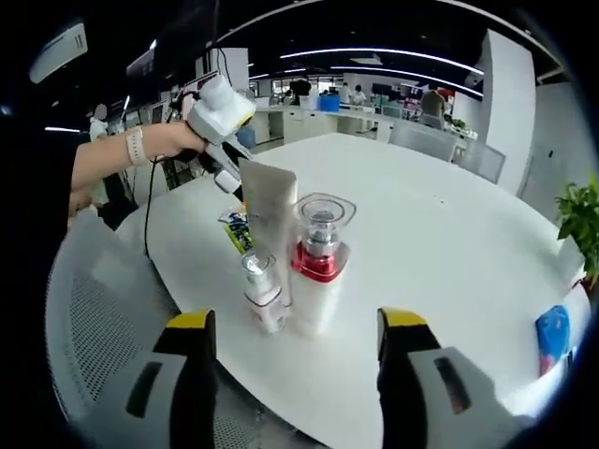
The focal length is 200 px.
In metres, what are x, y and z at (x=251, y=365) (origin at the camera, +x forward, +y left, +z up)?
(0.174, 0.052, -0.158)

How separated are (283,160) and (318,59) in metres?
5.564

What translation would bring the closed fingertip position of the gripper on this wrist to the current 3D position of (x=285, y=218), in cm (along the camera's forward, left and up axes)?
(0.8, 1.9, 5.9)

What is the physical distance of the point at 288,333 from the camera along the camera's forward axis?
0.687 feet

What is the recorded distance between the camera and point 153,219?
1.361 feet

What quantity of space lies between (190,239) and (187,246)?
19mm

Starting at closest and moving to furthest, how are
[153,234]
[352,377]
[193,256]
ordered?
[352,377], [193,256], [153,234]

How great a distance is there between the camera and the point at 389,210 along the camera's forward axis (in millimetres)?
414

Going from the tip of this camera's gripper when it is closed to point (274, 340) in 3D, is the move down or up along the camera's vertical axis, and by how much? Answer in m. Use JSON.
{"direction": "down", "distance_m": 0.082}

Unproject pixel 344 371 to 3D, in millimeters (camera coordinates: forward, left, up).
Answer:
(166, -51, -161)

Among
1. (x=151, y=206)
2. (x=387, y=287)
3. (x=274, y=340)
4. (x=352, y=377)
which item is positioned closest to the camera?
(x=352, y=377)

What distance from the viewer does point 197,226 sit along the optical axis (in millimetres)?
385

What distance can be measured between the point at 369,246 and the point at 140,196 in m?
1.986

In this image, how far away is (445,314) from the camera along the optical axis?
200 millimetres

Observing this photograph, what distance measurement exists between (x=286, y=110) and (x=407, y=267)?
3112 millimetres

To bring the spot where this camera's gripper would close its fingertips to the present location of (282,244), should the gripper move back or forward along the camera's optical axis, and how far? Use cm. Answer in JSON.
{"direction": "forward", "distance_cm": 2.3}

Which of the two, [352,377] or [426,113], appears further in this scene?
[426,113]

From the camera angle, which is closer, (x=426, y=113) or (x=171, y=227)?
(x=171, y=227)

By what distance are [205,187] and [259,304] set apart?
0.487 m

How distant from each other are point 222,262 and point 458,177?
898mm

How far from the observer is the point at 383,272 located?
277 millimetres

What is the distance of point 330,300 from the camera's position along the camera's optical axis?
0.156 meters

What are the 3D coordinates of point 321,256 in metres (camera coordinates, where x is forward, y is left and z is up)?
(0.133, -0.016, -0.023)

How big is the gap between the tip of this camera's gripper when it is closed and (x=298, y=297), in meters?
0.041

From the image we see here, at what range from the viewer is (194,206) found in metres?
0.455

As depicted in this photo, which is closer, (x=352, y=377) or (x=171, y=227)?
(x=352, y=377)

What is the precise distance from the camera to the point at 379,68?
375.2cm
